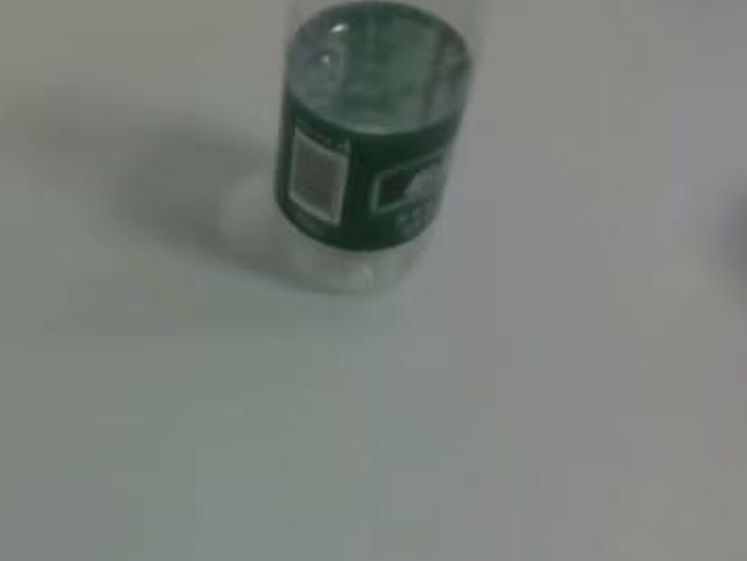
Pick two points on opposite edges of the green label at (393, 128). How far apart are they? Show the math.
True size ≈ 4.7 cm
Edge pixels: (284, 117), (454, 135)
Apparent size = √((454 - 284)² + (135 - 117)²) = 171 px
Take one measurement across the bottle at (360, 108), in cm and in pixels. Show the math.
True size ≈ 4.9 cm
Edge pixels: (284, 102), (461, 118)
Apparent size = √((461 - 284)² + (118 - 102)²) = 178 px
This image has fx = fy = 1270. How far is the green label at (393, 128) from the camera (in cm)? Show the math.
Depth = focal length × true size / apparent size = 1270 × 4.7 / 171 = 34.9 cm
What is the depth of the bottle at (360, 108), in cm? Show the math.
Depth = focal length × true size / apparent size = 1270 × 4.9 / 178 = 35.0 cm
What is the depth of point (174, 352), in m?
0.388
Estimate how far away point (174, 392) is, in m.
0.379
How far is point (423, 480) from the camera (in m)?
0.363
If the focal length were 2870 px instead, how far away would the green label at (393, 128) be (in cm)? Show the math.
Depth = focal length × true size / apparent size = 2870 × 4.7 / 171 = 78.9 cm
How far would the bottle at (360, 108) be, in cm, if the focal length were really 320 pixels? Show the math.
Depth = focal length × true size / apparent size = 320 × 4.9 / 178 = 8.8 cm
